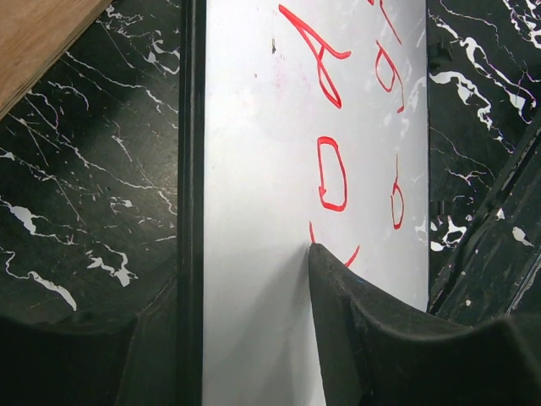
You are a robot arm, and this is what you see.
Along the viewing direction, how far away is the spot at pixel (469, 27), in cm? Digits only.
37.7
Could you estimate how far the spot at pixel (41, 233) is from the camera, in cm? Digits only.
29.8
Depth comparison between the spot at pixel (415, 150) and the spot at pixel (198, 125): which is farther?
spot at pixel (415, 150)
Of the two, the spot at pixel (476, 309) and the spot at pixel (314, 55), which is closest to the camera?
spot at pixel (314, 55)
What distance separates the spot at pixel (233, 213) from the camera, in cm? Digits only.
11.0
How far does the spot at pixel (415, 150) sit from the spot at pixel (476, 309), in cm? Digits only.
18.7
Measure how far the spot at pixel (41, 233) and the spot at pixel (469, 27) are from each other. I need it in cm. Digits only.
45.2
